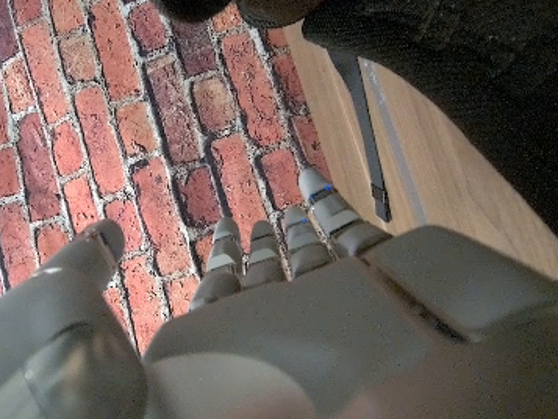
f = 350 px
Input: If you stretched a string from the spot at (446, 10) straight to the spot at (114, 113), how long would it be? Reply in plain English.
Output: The spot at (446, 10) and the spot at (114, 113) are 52.3 cm apart.
Input: Not the pixel distance, the real one: how far is the spot at (264, 171) from the spot at (41, 144)? Reply in plain English.
Output: The real-world distance between the spot at (264, 171) and the spot at (41, 144) is approximately 40.6 cm.
Input: depth of the spot at (446, 10)
Reply in plain English.
Output: From the viewpoint of this photo, the spot at (446, 10) is 17.3 cm away.
